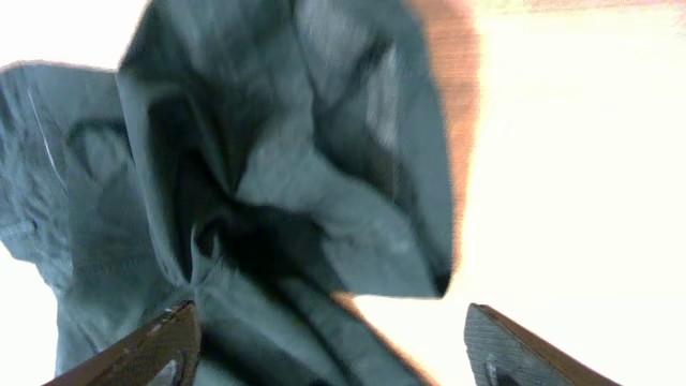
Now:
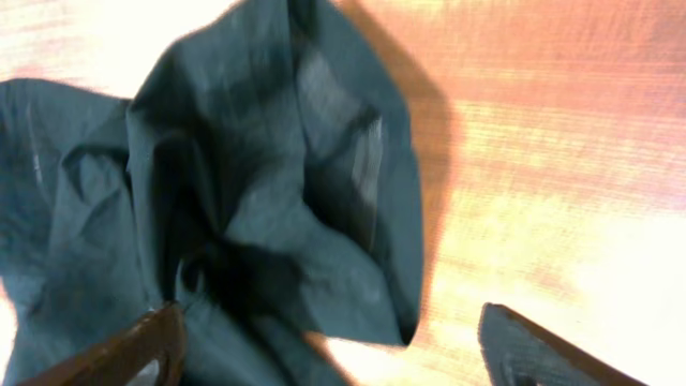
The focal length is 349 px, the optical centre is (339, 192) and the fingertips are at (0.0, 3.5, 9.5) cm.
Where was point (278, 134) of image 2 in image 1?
[281, 81]
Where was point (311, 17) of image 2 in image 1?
out of view
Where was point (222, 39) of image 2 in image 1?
out of view
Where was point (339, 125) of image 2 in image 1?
[346, 62]
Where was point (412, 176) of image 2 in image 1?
[435, 107]
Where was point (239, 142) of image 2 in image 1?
[241, 95]
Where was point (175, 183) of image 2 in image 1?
[177, 146]
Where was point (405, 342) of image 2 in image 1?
[441, 291]
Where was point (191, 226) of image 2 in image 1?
[200, 190]
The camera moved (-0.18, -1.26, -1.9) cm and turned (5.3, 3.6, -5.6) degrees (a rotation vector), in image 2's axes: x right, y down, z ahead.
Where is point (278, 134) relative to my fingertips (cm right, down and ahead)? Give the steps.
Match in image 1: (281, 81)
Lens distortion: small
Without the rotation = (281, 81) rotated by (-5.3, -3.6, 5.6) degrees = (269, 108)
Parallax in y = 108 - 134 = -26 px
Pixels from centre = 108 - 192 = -84 px
Depth = (focal length · move down - pixels from centre · move ahead) / parallax = (349 · (-1.26) - (-84) · (-1.9)) / (-26) = (-439.74 - 159.6) / (-26) = -599.34 / (-26) = 23.1 cm
Right of the camera = (x - centre x) · depth / focal length = (278 - 339) · 23.1 / 349 = -4.0 cm
Down from the camera = (y - centre y) · depth / focal length = (134 - 192) · 23.1 / 349 = -3.8 cm
From the fingertips = (right, down, depth) - fingertips = (-4.0, -3.8, 23.1) - (0.0, 3.5, 9.5) = (-4.0, -7.3, 13.6) cm
Between the fingers? no
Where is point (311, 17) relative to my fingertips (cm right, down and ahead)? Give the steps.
Match in image 1: out of view, so can't triangulate
Depth by eye ≈ 21.4 cm
Right of the camera = (x - centre x) · depth / focal length = (311 - 339) · 21.4 / 349 = -1.7 cm
Down from the camera = (y - centre y) · depth / focal length = (17 - 192) · 21.4 / 349 = -10.7 cm
From the fingertips = (right, down, depth) - fingertips = (-1.7, -10.7, 21.4) - (0.0, 3.5, 9.5) = (-1.7, -14.2, 11.9) cm
Between the fingers? no
